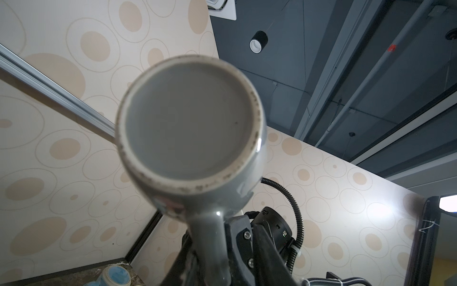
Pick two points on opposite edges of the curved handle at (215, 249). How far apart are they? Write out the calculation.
True size ≈ 1.3 cm
Edge pixels: (197, 252), (227, 248)
Size in pixels = √((227 - 197)² + (252 - 248)²) = 30 px
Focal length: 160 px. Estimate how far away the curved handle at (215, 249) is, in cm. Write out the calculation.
Depth = focal length × true size / size in pixels = 160 × 1.3 / 30 = 6.9 cm
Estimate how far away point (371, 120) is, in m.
2.736
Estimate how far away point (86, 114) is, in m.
0.382
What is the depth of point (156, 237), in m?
0.816
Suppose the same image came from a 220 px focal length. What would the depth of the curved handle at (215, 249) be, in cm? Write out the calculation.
Depth = focal length × true size / size in pixels = 220 × 1.3 / 30 = 9.5 cm
